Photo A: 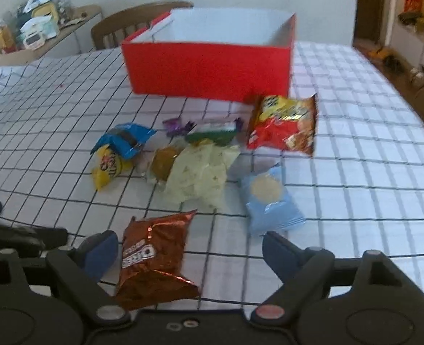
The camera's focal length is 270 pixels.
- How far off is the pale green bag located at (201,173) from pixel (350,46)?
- A string stretched from pixel (350,46) to the pale green bag located at (201,173) would measure 53.0 in.
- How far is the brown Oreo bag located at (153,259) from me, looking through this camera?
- Measured from the camera, the brown Oreo bag located at (153,259) is 7.8 in away.
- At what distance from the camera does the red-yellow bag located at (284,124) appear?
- Measured from the camera, the red-yellow bag located at (284,124) is 12.1 in away.
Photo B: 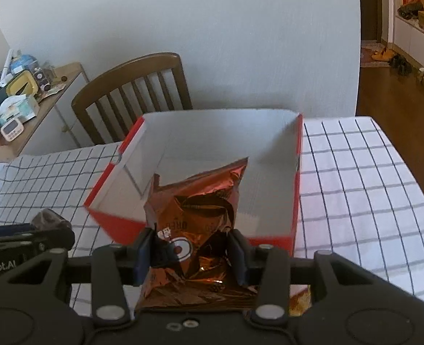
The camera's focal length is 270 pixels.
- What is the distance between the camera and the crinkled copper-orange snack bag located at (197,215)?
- The camera sees the crinkled copper-orange snack bag located at (197,215) at a depth of 5.1 in.
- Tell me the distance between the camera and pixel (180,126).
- Measured from the camera, pixel (180,126) is 18.3 in away.
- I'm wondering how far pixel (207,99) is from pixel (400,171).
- Straight-line distance, pixel (400,171) to pixel (207,99): 38.3 in.
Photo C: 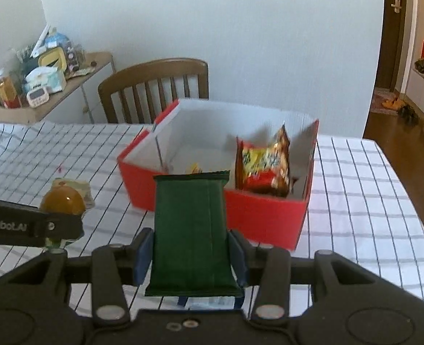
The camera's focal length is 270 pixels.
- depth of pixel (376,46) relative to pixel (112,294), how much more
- In this image, pixel (376,46) is behind pixel (112,294) by roughly 35.5 in.
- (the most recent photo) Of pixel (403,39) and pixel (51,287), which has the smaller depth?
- Weighing pixel (403,39) against pixel (51,287) for camera distance, the nearer is pixel (51,287).
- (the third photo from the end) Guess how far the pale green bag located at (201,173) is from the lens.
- From the lens, the pale green bag located at (201,173) is about 10.9 in away.
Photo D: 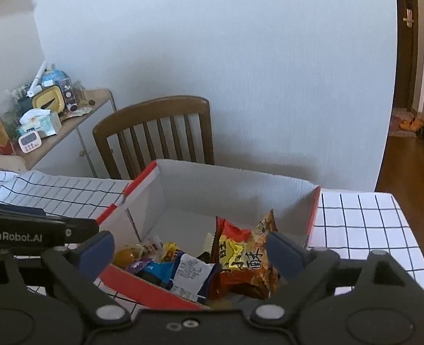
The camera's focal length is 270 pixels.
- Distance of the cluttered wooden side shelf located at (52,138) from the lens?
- The range from the camera to the cluttered wooden side shelf located at (52,138) is 32.8 in.
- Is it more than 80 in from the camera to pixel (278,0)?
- no
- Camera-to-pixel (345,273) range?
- The distance between the camera and pixel (345,273) comes out to 3.2 in.
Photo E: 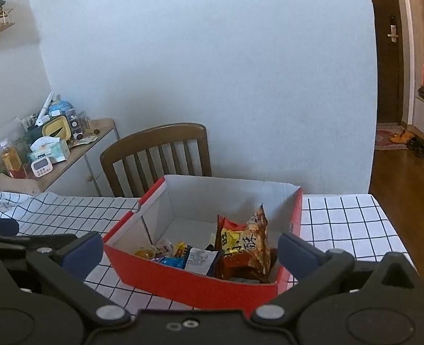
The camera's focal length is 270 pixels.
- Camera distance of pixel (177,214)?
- The estimated depth of pixel (177,214) from the camera is 22.9 in.
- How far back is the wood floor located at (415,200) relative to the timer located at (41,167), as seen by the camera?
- The additional distance from the camera to the wood floor located at (415,200), beyond the timer located at (41,167), is 26.4 in.
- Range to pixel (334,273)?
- The distance from the camera to pixel (334,273) is 2.9 in.
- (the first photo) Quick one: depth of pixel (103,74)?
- The camera depth at pixel (103,74) is 21.9 in.
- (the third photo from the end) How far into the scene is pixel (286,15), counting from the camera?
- Measured from the camera, pixel (286,15) is 37.9 in away.
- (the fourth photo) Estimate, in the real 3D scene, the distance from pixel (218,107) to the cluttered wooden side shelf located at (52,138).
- distance from pixel (218,107) to the cluttered wooden side shelf located at (52,138) is roughly 26.8 in
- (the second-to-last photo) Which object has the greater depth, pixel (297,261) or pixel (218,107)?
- Comparing pixel (297,261) with pixel (218,107), the object at greater depth is pixel (218,107).
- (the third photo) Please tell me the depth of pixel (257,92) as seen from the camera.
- Seen from the camera, pixel (257,92) lies at a depth of 48.0 in.
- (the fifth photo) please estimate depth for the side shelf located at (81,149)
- The camera depth at the side shelf located at (81,149) is 40.8 in.
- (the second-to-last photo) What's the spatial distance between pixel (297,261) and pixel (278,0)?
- The distance from pixel (297,261) to pixel (278,0) is 39.6 in.
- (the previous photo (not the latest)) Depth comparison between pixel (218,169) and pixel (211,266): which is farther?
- From the camera's viewpoint, the farther of pixel (218,169) and pixel (211,266) is pixel (218,169).
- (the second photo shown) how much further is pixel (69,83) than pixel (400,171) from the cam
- Compared with pixel (400,171), pixel (69,83) is farther from the lens by 23.1 in.
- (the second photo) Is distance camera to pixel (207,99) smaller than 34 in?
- no
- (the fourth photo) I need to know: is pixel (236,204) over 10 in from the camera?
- yes
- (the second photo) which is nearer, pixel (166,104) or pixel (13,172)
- Measured from the camera, the closer of pixel (166,104) and pixel (13,172) is pixel (13,172).
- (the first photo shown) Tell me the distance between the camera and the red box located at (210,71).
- The distance between the camera and the red box located at (210,71) comes out to 15.3 in.
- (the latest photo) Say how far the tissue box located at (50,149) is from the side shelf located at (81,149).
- The vector from the tissue box located at (50,149) to the side shelf located at (81,149) has a length of 6.0 in.
